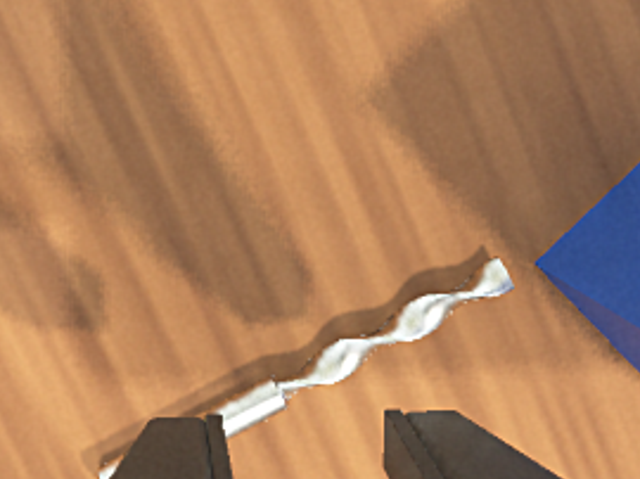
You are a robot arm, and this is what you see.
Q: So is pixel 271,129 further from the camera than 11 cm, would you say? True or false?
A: true
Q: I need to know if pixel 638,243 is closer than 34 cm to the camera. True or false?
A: true
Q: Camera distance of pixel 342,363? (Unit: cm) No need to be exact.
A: Pixel 342,363 has a depth from the camera of 16 cm.
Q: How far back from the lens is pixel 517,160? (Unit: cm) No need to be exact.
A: By my estimate, pixel 517,160 is 16 cm from the camera.
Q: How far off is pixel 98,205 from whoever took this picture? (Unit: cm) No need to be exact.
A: Pixel 98,205 lies at roughly 15 cm from the camera.
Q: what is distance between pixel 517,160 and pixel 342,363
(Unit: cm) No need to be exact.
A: Going straight from pixel 517,160 to pixel 342,363 covers 4 cm.
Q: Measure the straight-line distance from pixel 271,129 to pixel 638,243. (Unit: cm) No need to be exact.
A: The distance separating pixel 271,129 and pixel 638,243 is roughly 5 cm.
